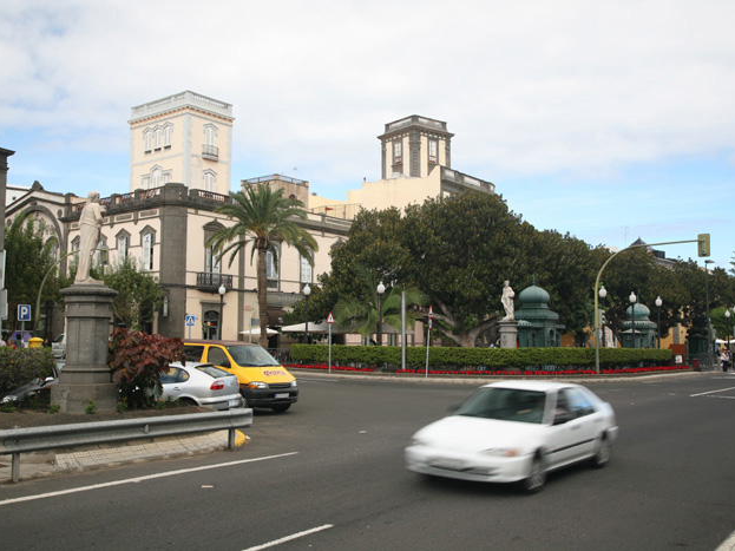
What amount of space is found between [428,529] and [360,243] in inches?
1401

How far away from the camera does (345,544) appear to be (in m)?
6.02

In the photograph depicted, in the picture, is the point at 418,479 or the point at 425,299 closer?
the point at 418,479

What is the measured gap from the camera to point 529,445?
7.89m

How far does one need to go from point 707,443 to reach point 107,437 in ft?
33.7

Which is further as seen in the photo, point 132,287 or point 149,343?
point 132,287

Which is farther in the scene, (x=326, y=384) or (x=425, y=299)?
(x=425, y=299)

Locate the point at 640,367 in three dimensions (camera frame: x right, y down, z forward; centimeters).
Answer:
(1598, 539, 3962)

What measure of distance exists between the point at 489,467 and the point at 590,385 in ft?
80.4

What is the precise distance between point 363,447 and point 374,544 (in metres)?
5.57

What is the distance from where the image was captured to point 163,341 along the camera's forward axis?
12.4m

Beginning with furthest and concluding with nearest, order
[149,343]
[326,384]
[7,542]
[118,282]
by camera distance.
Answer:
[118,282], [326,384], [149,343], [7,542]

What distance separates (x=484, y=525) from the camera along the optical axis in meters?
6.68

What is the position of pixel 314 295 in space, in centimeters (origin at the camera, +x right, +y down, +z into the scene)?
(-336, 127, 4289)

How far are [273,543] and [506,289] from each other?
28416 mm

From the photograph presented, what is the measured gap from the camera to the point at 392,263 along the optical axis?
39494 millimetres

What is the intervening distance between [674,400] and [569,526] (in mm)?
17152

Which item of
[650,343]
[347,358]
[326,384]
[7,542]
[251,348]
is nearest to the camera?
[7,542]

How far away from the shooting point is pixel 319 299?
42.0 m

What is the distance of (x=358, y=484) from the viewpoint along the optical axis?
856cm

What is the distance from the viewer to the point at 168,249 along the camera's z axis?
4525cm

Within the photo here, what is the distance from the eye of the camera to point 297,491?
8113 mm

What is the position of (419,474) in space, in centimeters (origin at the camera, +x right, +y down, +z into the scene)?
(69, 265, 900)
